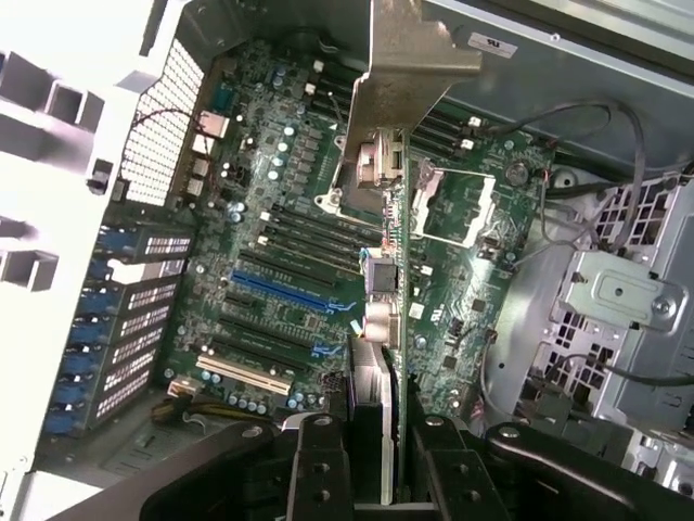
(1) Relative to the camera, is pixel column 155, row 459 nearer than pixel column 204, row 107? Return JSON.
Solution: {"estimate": true}
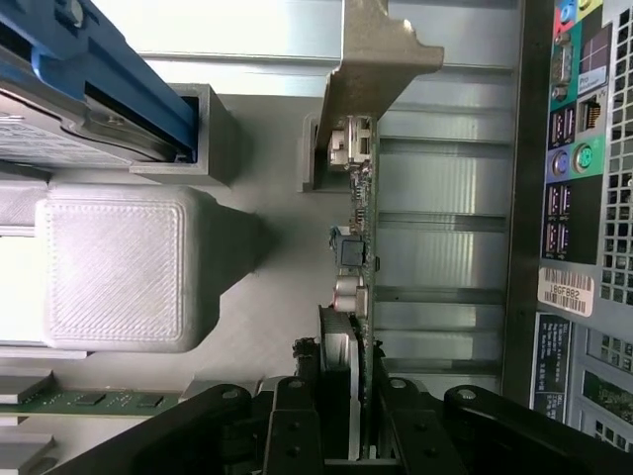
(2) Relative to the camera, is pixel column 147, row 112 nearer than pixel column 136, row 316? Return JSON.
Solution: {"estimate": false}
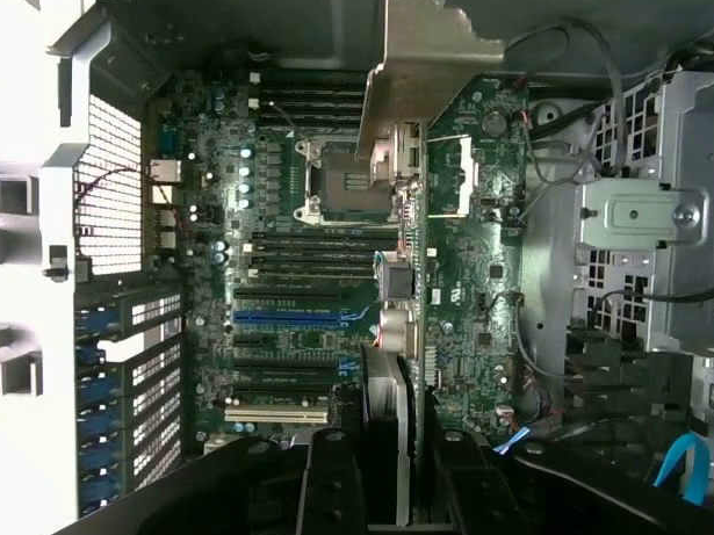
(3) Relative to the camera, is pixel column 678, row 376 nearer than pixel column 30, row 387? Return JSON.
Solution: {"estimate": true}
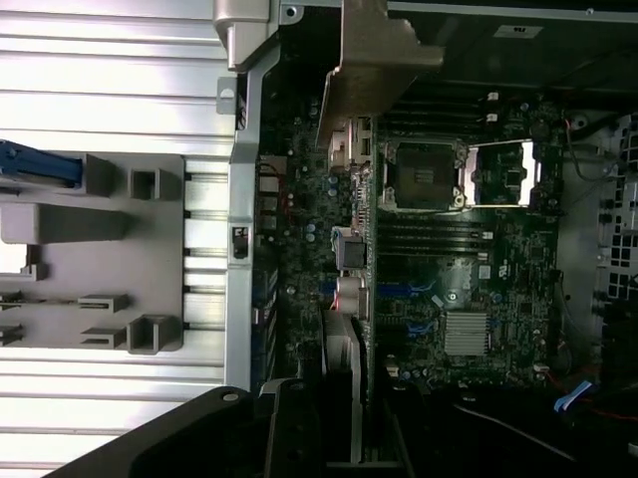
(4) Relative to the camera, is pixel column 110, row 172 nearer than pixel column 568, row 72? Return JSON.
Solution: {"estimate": false}
